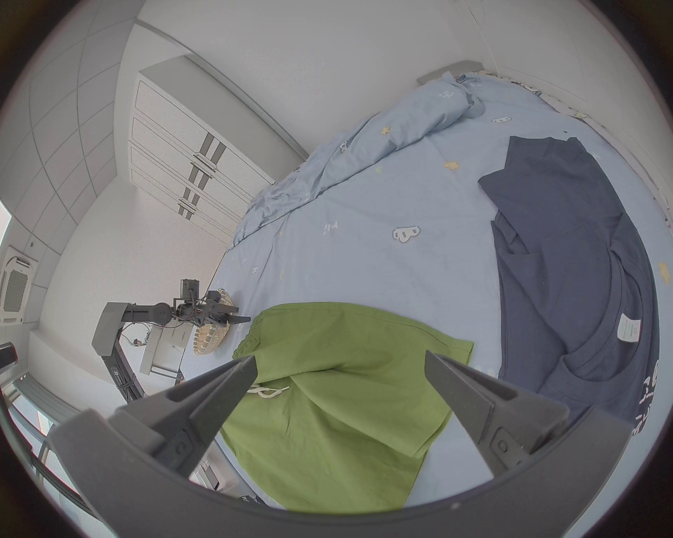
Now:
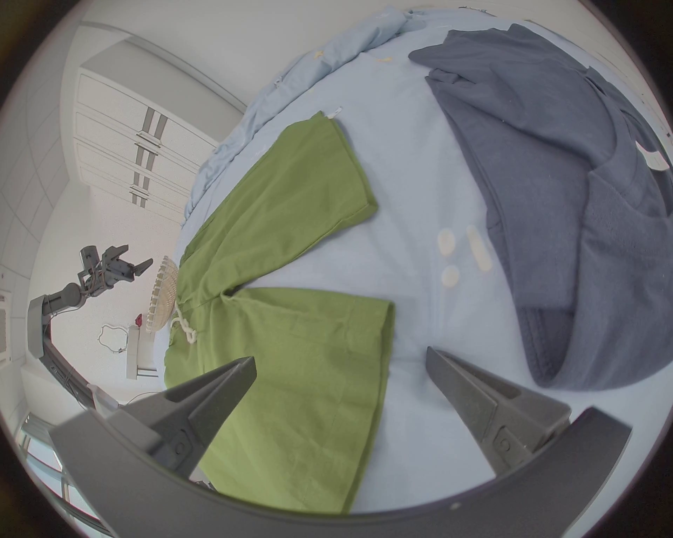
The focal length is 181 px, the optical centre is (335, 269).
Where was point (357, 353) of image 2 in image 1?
[424, 425]
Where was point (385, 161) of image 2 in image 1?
[453, 308]
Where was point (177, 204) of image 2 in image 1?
[223, 224]
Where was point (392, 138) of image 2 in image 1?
[459, 288]
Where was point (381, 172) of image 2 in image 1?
[449, 318]
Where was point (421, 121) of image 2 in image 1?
[481, 277]
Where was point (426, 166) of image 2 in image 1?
[477, 323]
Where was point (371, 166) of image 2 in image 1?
[443, 309]
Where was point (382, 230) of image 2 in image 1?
hidden
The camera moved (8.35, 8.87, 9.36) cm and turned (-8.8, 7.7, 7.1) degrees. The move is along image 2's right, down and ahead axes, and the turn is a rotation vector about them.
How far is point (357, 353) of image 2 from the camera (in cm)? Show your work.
Match in image 1: (424, 425)
Lens distortion: too large to triangulate
Depth by eye ≈ 9.3 cm
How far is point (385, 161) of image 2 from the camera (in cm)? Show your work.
Match in image 1: (453, 308)
Lens distortion: too large to triangulate
Depth by eye ≈ 13.3 cm
